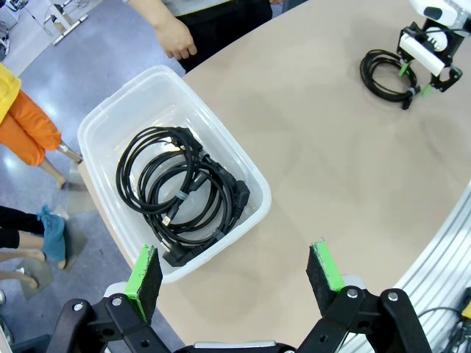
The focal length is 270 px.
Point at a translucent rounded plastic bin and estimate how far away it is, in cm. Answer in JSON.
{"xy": [156, 98], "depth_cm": 48.9}
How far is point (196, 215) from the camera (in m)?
0.454
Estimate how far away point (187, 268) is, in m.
0.324
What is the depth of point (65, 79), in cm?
193.7
